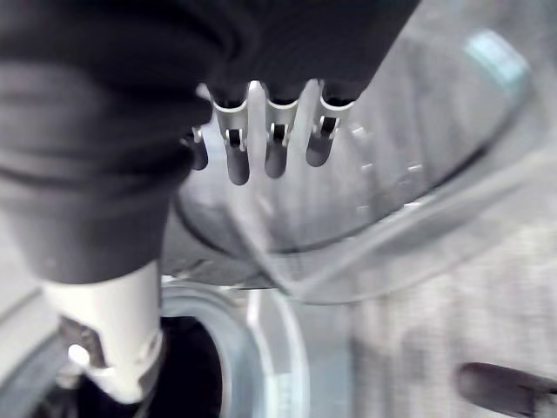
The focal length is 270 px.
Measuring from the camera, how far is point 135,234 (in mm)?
69

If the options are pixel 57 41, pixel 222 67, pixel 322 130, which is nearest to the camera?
pixel 57 41

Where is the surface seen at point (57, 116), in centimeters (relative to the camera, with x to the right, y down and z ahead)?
(-3.8, -1.9, 4.8)

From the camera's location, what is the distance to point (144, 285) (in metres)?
0.081

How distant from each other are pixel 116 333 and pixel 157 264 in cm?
2.4

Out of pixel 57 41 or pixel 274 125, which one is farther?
pixel 274 125

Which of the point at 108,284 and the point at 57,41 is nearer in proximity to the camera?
the point at 57,41

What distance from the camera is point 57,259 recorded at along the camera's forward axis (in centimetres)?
6.4

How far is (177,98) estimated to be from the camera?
5.8cm

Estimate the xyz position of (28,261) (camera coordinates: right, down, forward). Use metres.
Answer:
(-0.059, 0.009, 0.066)

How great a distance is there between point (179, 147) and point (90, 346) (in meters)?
0.064

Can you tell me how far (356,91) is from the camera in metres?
0.110

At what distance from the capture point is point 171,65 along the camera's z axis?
0.052 m

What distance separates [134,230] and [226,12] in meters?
0.052

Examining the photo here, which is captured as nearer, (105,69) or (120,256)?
(105,69)

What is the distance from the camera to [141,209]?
66mm

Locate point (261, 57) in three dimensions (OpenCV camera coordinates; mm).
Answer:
(-3, -40, 65)

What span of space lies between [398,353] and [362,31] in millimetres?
664

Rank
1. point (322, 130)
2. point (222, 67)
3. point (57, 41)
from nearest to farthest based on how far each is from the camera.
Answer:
point (57, 41)
point (222, 67)
point (322, 130)

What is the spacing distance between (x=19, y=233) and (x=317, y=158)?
0.495ft

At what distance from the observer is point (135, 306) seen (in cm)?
8.1

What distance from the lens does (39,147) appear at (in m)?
0.051
